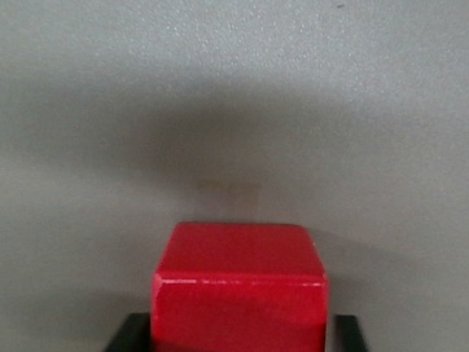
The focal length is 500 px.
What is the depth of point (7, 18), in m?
0.174
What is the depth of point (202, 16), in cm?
18.0
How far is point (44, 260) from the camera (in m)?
0.188
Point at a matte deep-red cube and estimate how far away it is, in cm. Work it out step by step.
Position in the image: (239, 290)
Edges: (152, 326), (324, 326)
Apparent size = 324 - 152 = 172 px
Physical size ≈ 4.9 cm
Depth = focal length * physical size / apparent size = 500 * 4.9 / 172 = 14.2 cm
